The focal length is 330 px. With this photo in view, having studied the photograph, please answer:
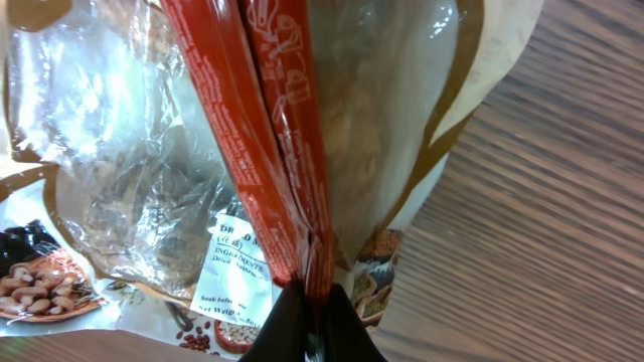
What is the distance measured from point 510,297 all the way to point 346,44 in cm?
10.4

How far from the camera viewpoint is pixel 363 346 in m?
0.059

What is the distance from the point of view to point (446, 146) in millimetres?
101

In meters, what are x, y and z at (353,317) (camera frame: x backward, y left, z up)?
(-0.070, -0.007, -0.030)

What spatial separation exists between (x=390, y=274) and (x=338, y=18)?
87mm

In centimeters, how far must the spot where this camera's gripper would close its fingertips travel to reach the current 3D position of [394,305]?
4.6

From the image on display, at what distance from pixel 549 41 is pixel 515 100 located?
0.054 feet

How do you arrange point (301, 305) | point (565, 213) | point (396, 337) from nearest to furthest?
point (301, 305) → point (565, 213) → point (396, 337)

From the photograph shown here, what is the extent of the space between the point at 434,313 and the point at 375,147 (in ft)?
0.231

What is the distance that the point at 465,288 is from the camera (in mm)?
118

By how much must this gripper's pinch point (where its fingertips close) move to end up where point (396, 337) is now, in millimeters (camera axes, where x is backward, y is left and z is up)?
(-38, -32, -30)

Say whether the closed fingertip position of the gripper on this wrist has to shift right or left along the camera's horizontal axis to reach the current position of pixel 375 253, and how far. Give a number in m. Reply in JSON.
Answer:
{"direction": "right", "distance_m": 0.020}

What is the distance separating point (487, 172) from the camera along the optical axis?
0.335 feet

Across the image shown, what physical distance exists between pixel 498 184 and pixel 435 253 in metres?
0.032

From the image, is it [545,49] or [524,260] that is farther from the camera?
[524,260]

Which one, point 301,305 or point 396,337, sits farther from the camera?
point 396,337

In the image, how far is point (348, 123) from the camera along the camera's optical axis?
0.101m

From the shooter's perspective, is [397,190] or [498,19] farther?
[397,190]

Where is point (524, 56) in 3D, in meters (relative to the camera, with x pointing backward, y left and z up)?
(-0.089, -0.057, 0.034)

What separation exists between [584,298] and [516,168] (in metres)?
0.055

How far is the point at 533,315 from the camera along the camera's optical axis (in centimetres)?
11.7

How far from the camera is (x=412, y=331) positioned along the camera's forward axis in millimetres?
130

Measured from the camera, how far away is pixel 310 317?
81 mm

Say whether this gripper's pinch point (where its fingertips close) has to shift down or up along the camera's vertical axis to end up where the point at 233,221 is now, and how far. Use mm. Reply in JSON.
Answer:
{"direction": "up", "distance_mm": 20}

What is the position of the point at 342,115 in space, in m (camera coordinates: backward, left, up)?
(-0.100, -0.007, 0.020)

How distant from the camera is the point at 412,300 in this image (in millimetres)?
125

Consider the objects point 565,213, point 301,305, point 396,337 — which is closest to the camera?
point 301,305
